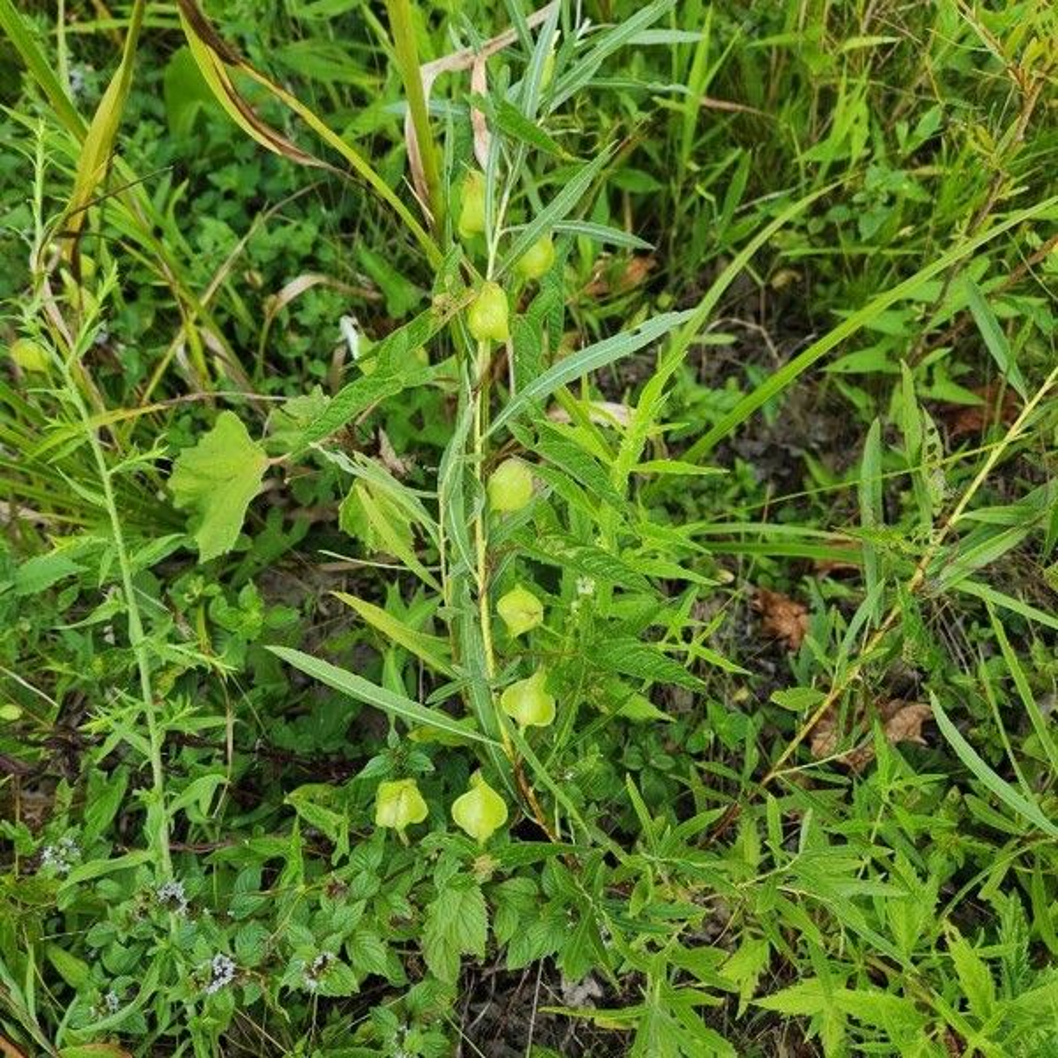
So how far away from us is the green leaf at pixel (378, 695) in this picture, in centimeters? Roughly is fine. It's roughly 56 cm from the lens.
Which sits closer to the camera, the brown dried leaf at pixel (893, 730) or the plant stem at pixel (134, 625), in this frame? It looks like the plant stem is nearer.
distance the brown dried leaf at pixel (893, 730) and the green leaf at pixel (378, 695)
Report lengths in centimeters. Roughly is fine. Roughly 27 cm.
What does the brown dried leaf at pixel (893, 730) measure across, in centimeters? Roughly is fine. My estimate is 2 cm.
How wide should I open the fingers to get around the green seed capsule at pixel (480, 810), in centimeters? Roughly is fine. It measures about 2 cm.
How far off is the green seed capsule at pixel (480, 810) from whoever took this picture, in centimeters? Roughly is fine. 56 cm.
